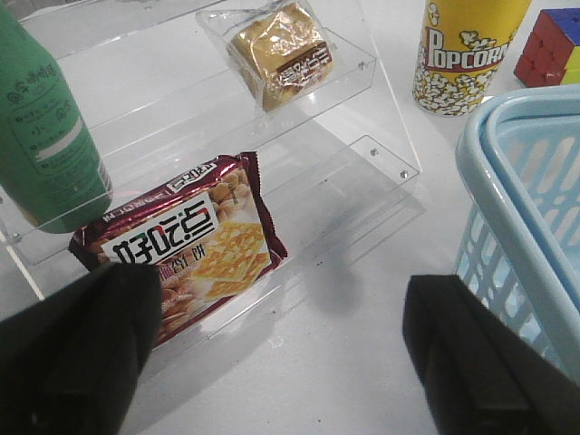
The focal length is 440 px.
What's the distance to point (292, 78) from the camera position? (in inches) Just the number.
15.2
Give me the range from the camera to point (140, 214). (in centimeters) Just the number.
30.6
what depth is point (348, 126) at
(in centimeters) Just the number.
56.5
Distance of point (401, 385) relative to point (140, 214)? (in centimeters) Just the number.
23.9
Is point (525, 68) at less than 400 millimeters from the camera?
No
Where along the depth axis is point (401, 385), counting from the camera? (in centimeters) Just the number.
35.2
